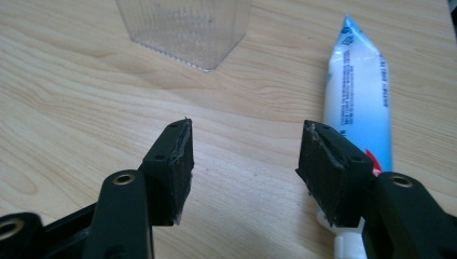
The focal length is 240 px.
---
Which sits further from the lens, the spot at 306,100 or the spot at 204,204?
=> The spot at 306,100.
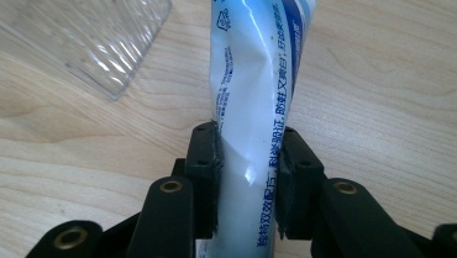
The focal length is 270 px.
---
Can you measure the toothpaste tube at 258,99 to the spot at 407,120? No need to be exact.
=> 0.12 m.
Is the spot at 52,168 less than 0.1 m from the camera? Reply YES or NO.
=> NO.
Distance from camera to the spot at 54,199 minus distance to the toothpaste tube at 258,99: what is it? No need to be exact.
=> 0.07 m.
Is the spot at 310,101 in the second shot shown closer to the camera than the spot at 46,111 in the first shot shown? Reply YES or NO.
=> YES.
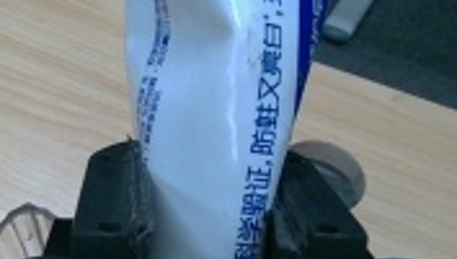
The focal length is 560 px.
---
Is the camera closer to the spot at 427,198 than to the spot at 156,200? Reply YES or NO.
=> NO.
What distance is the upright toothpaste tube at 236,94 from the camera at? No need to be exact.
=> 0.08 m.
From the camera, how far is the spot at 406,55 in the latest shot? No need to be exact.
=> 1.34 m.
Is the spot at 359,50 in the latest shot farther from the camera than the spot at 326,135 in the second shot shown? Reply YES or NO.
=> YES.
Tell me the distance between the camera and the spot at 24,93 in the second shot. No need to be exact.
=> 0.17 m.
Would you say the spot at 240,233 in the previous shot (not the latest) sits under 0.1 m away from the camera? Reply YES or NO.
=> YES.
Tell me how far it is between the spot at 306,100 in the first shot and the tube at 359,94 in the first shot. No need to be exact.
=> 0.05 m.
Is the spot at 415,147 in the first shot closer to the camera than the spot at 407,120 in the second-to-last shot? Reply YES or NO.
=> NO.
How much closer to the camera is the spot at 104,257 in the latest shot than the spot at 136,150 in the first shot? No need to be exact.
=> 0.10 m.
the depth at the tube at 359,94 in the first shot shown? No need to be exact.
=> 0.16 m.
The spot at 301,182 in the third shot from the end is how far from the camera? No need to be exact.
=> 0.16 m.
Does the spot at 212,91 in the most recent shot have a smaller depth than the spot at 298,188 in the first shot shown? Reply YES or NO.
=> YES.
